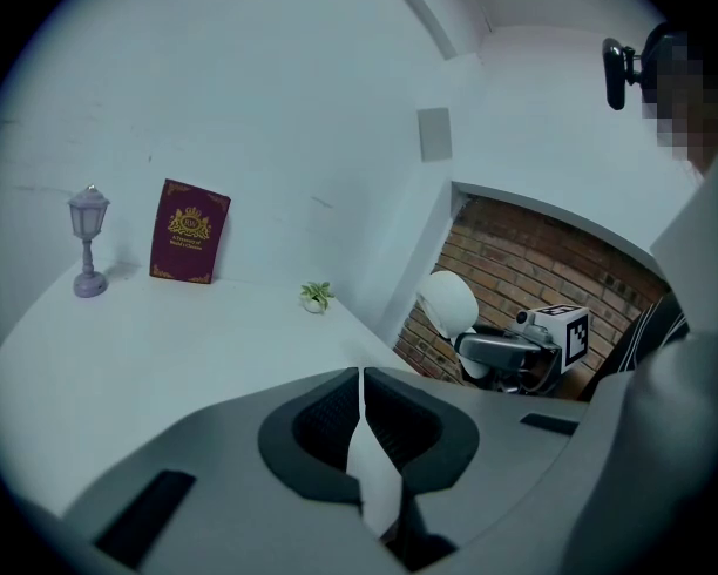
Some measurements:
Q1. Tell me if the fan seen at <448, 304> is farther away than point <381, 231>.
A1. nope

